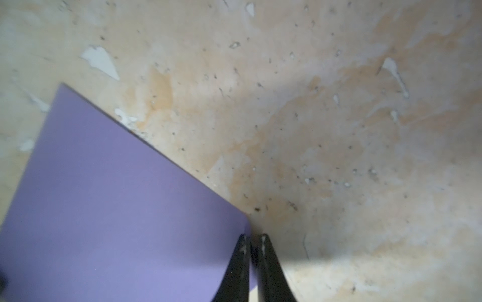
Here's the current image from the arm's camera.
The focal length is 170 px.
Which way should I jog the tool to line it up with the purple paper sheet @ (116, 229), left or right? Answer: left
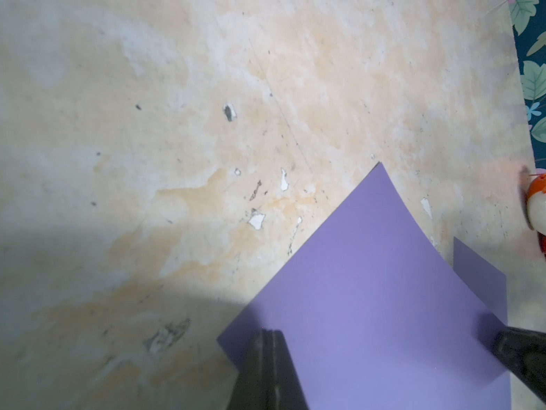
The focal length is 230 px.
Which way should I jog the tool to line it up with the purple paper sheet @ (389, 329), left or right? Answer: right
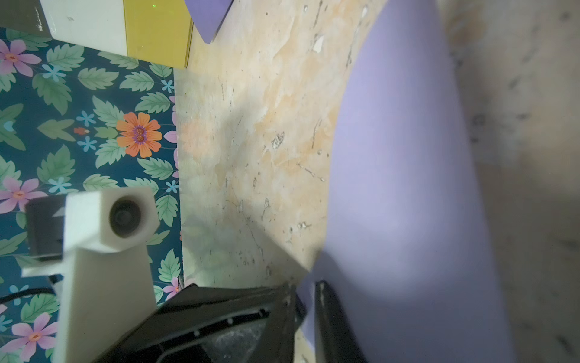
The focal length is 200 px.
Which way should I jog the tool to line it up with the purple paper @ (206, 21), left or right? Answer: left
